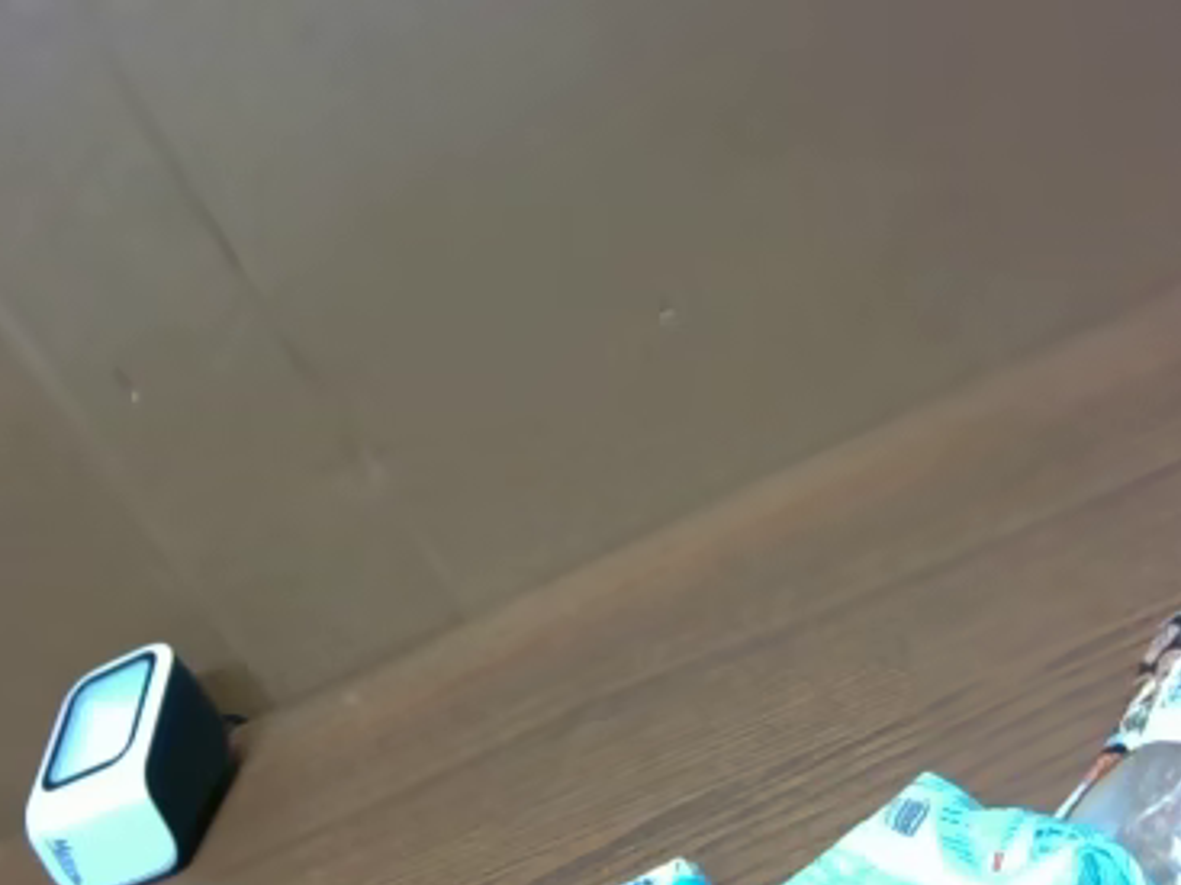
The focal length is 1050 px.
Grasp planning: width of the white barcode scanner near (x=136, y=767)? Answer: The white barcode scanner near (x=136, y=767) is approximately 0.123 m in width.
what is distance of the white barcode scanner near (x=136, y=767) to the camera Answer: The camera is separated from the white barcode scanner near (x=136, y=767) by 0.562 m.
